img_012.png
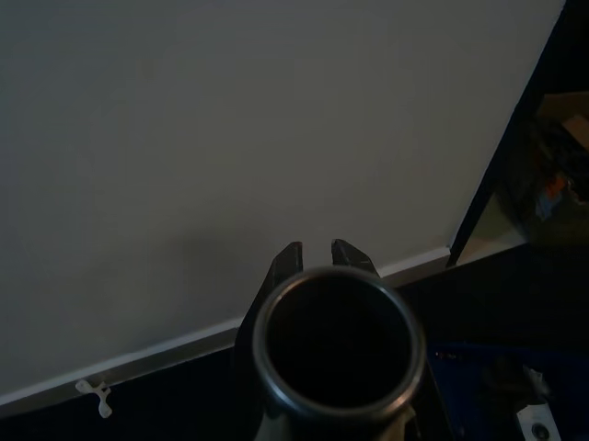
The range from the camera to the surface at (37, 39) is 23.3 cm.
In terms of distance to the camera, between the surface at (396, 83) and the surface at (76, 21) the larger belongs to the surface at (396, 83).
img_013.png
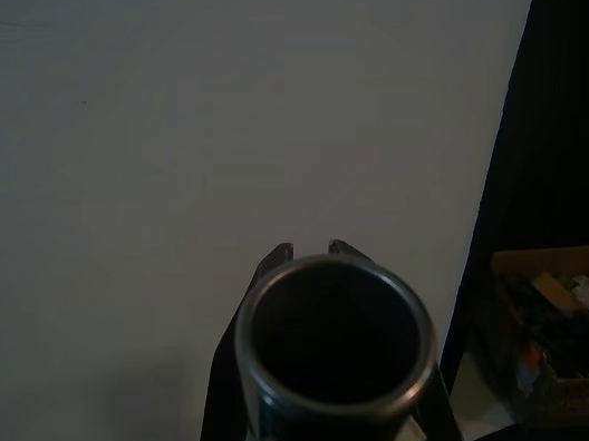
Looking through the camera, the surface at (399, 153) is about 34.7 cm away.
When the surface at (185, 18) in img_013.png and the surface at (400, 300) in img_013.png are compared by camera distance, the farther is the surface at (185, 18) in img_013.png.
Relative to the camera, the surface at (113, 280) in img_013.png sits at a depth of 33.0 cm.
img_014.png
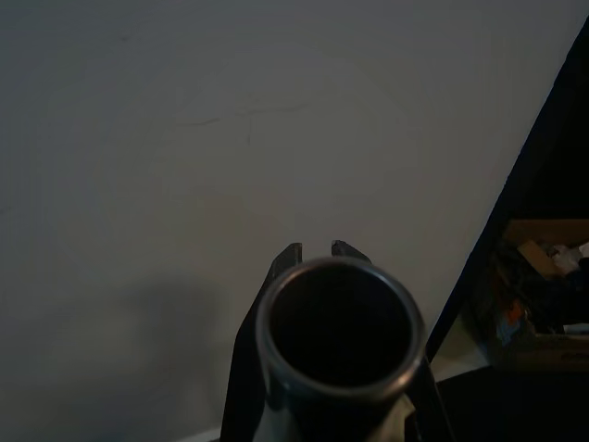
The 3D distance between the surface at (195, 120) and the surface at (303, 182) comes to 9.9 cm.
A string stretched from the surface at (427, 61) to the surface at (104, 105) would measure 20.9 cm.
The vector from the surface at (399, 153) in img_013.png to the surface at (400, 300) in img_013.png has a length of 29.7 cm.
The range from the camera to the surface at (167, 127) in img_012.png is 31.6 cm.
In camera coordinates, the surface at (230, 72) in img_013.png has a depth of 26.6 cm.
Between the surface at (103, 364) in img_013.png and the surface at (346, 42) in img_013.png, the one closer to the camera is the surface at (346, 42) in img_013.png.
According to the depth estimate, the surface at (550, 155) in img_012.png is 73.6 cm from the camera.
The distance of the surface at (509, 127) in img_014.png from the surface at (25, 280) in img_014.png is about 41.8 cm.
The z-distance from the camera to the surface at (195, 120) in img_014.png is 23.6 cm.
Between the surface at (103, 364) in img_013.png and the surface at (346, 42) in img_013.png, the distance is 32.0 cm.
